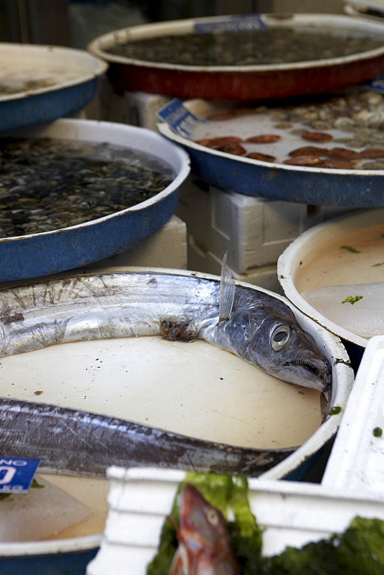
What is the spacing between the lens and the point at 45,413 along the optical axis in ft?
4.75

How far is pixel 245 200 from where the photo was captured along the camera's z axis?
93.4 inches

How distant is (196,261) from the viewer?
9.59ft

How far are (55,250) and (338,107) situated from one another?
202cm

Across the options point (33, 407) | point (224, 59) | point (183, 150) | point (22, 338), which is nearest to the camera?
point (33, 407)

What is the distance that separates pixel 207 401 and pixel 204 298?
387 mm

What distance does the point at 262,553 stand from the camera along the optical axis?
37.4 inches

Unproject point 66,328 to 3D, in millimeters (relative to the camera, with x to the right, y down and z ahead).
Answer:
(-397, 130, 1851)

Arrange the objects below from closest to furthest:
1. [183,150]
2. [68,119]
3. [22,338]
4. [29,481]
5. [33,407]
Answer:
[29,481]
[33,407]
[22,338]
[183,150]
[68,119]

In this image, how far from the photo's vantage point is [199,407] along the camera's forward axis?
157 centimetres

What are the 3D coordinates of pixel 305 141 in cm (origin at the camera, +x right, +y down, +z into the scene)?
(54, -69, 276)

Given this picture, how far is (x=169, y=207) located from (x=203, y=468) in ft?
3.49

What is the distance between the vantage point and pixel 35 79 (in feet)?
11.0

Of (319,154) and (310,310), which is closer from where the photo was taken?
(310,310)

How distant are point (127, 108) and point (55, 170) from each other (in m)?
1.05

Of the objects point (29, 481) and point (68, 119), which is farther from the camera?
point (68, 119)

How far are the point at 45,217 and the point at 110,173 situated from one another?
1.67ft

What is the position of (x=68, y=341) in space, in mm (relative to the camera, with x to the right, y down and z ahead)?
(-394, 173, 1861)

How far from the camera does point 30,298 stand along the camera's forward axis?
6.15ft

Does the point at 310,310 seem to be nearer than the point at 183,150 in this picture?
Yes

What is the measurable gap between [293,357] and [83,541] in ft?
2.42

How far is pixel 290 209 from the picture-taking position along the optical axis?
2.44m

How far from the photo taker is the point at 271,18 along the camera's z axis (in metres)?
4.28
